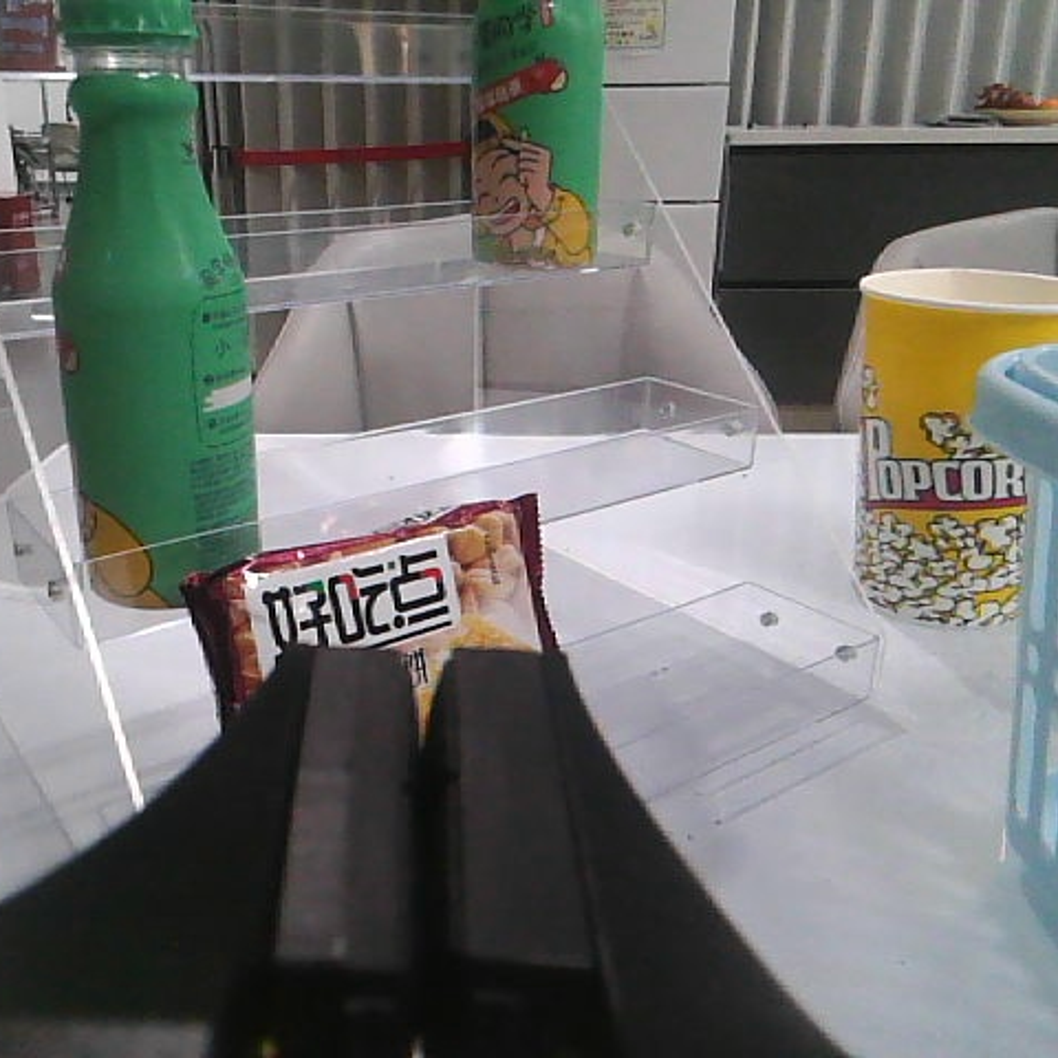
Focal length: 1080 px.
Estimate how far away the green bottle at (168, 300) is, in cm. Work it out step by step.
Physical size: about 6.4 cm
Opposite edges: (53, 307), (247, 296)
Size in the image = sqrt((247 - 53)^2 + (307 - 296)^2) = 194 px
Depth = focal length * physical size / size in the image = 1080 * 6.4 / 194 = 35.6 cm
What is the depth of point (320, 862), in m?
0.078
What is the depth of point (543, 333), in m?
1.090
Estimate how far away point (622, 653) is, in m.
0.563
